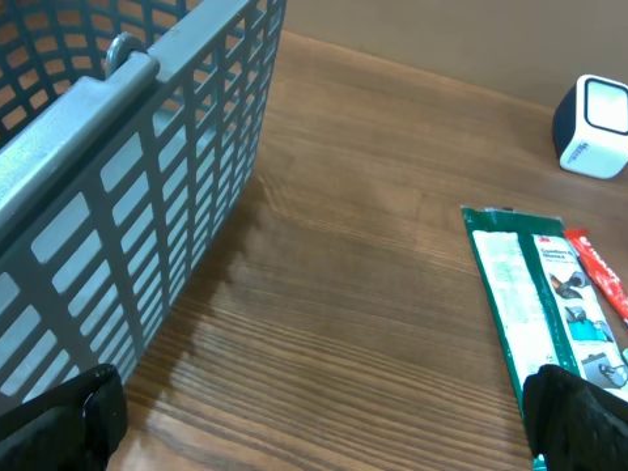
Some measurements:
pixel (491, 162) or pixel (247, 98) nearer to camera
Tell me briefly. -> Pixel (247, 98), by the look of it.
Which is more close to camera, pixel (331, 213) or pixel (225, 304)? Tell me briefly. -> Pixel (225, 304), by the look of it.
Which object, pixel (499, 382) or pixel (259, 46), has more distance to the camera? Answer in a sentence. -> Pixel (499, 382), it's more distant.
How much distance lies between pixel (331, 213) and pixel (531, 26), point to point? Give it in inches. Tell me briefly. -> Around 16.8 in.
depth of pixel (531, 26)
Give it in inches. Answer in a sentence. -> It's roughly 23.7 in from the lens.
Estimate the true distance between pixel (491, 162) and pixel (259, 46). Give it in inches. Tell me briefly. -> Somewhere around 16.0 in.
Can you estimate how far pixel (225, 304) is from pixel (499, 382)? Give it in inches. Tell me briefly. -> Close to 10.5 in.
